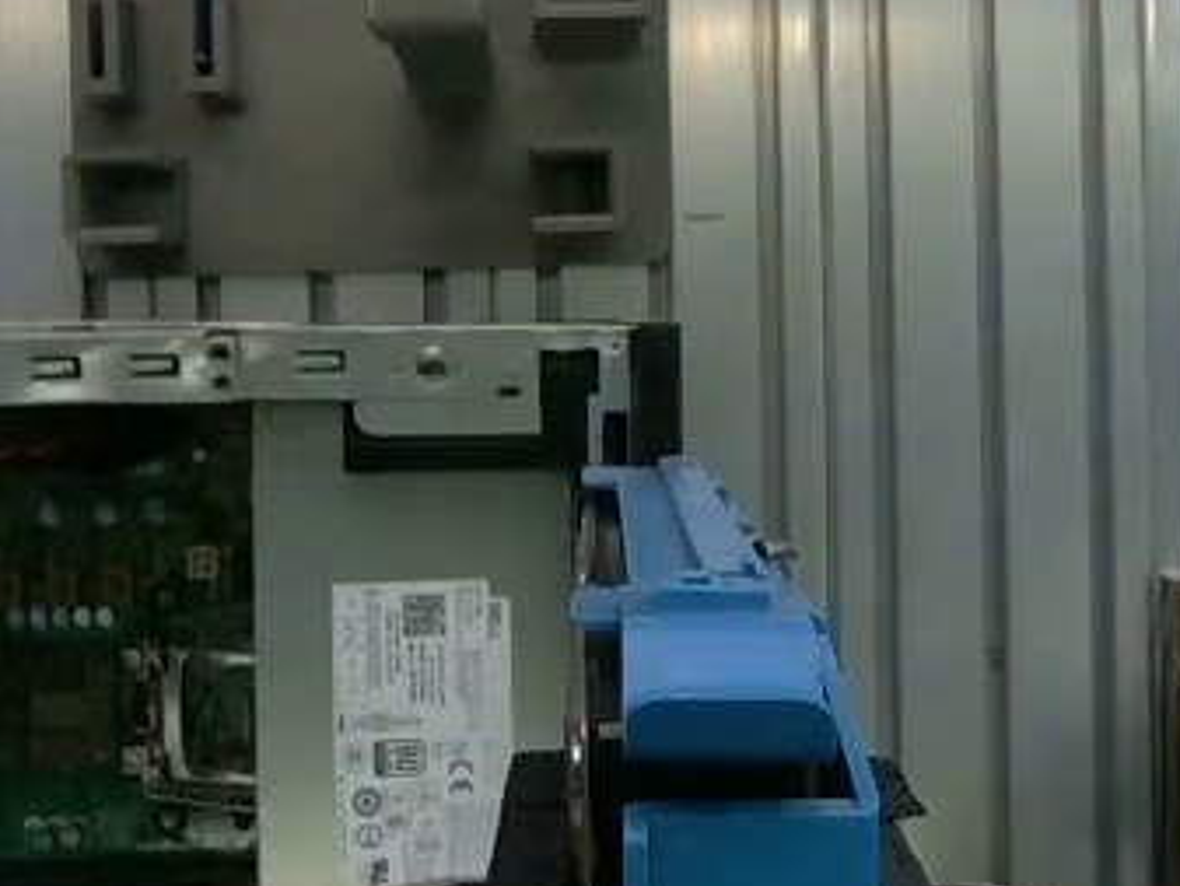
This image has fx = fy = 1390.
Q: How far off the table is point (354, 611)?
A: about 15.7 centimeters
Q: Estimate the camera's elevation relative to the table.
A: about 49.4 centimeters
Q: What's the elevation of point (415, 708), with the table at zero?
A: about 15.7 centimeters
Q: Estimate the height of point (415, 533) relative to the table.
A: about 15.8 centimeters
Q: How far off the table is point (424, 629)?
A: about 15.7 centimeters
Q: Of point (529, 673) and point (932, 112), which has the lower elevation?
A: point (932, 112)
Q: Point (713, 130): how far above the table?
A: about 0.0 centimeters
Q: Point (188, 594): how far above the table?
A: about 1.7 centimeters
